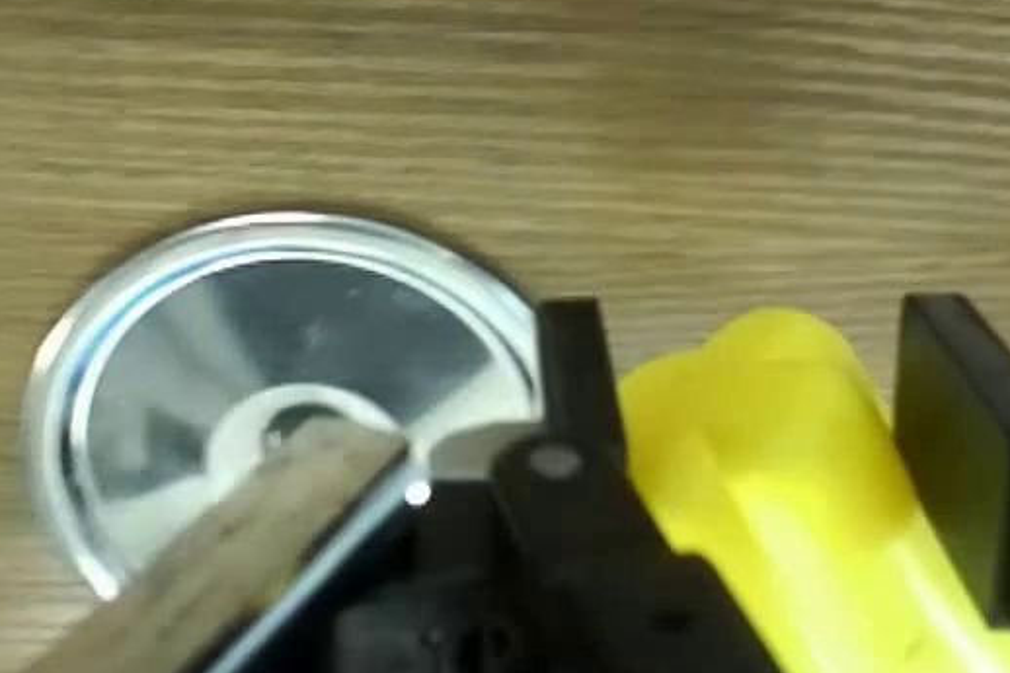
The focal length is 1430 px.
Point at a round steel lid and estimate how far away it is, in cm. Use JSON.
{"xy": [291, 316], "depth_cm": 24.8}
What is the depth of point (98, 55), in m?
0.230
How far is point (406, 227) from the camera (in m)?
0.244
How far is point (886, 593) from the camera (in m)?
0.157
